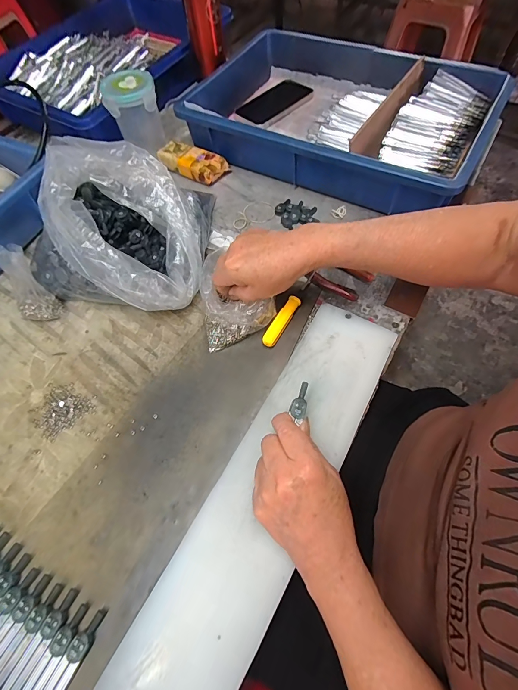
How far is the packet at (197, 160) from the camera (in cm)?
53.2
